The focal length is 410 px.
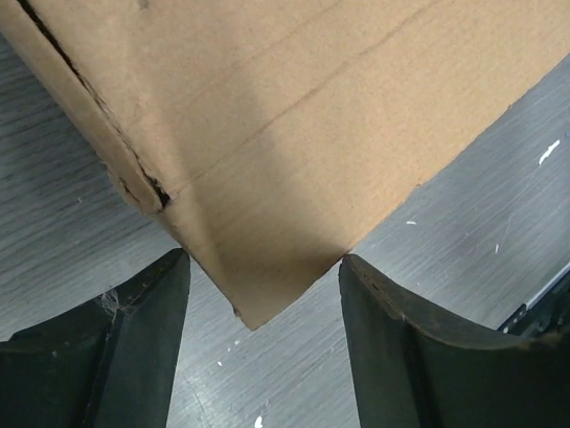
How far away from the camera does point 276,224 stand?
11.5 cm

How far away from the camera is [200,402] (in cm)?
20.3

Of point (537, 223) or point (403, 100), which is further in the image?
point (537, 223)

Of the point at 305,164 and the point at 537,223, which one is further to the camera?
the point at 537,223

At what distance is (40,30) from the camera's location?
7.7 cm

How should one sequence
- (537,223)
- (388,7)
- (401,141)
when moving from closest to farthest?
(388,7)
(401,141)
(537,223)

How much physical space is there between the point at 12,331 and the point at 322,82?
0.14 m

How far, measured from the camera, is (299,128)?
108 mm

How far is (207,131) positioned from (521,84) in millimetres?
134

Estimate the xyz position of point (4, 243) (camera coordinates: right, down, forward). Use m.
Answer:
(-0.094, 0.010, 0.132)

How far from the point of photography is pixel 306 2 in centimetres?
9.7

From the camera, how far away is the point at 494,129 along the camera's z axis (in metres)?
0.28

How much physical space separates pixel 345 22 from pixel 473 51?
59 mm

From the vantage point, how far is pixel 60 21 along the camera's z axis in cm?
7.6

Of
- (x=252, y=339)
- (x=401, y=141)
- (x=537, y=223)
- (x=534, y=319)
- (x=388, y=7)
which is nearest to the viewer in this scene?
(x=388, y=7)

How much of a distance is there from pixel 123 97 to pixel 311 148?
5.0cm

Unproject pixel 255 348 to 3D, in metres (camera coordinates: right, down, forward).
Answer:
(-0.015, 0.070, 0.214)

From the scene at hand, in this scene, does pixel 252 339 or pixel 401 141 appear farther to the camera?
pixel 252 339

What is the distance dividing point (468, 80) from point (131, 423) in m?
0.14

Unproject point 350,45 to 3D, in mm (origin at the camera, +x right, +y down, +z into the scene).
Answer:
(17, -45, 109)

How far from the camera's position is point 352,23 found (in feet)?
0.35

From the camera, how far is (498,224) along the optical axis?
327mm

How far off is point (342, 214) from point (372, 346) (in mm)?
42
